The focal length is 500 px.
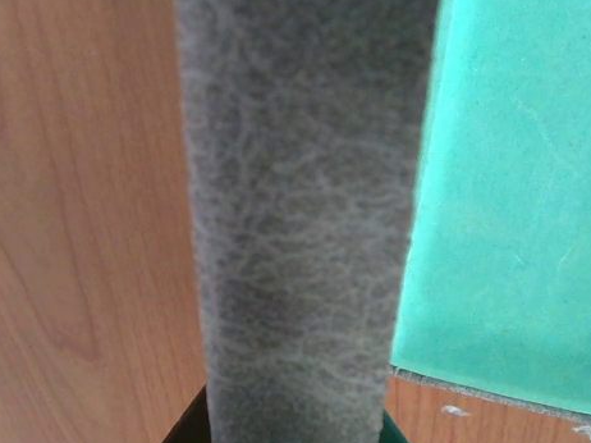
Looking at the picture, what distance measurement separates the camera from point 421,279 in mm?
124

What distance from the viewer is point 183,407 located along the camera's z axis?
193 mm

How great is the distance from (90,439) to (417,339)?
173mm

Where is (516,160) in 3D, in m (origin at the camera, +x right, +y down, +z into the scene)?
(0.047, -0.013, 0.107)

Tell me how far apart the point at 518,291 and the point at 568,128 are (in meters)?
0.04

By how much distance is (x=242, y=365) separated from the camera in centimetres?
4.9

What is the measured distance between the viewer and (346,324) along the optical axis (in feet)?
0.15

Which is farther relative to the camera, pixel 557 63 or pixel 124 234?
pixel 124 234

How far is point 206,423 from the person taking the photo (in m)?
0.07

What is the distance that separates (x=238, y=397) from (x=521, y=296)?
92 millimetres

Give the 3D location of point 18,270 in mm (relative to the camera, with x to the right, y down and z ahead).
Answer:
(-103, 18, 181)

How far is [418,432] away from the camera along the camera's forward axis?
164 mm

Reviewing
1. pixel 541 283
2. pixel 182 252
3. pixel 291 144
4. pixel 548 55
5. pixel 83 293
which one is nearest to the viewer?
pixel 291 144

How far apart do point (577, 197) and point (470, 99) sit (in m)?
0.03

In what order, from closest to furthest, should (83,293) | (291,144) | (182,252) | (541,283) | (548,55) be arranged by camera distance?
(291,144) → (548,55) → (541,283) → (182,252) → (83,293)

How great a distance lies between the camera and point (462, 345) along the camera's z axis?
0.12 meters

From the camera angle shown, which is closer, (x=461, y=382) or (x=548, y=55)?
(x=548, y=55)

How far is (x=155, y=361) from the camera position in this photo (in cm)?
18.4

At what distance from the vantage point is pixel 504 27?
0.10 metres

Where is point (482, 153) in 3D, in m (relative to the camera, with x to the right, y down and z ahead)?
(0.040, -0.015, 0.108)

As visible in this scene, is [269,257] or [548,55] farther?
[548,55]

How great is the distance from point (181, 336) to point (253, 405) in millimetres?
130
